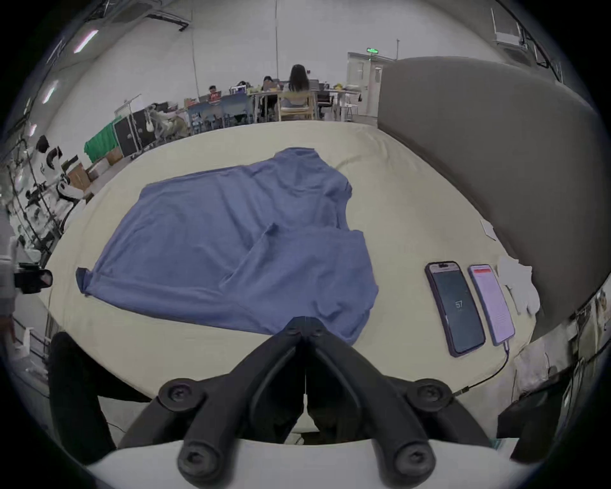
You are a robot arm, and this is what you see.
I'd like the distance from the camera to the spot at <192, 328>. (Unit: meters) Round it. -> 0.21
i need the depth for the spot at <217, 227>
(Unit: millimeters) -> 339
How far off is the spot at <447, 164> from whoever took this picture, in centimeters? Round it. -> 52
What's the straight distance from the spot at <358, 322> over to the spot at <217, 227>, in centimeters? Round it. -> 31
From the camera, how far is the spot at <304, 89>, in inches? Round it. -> 80
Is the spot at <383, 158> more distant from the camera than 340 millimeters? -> Yes
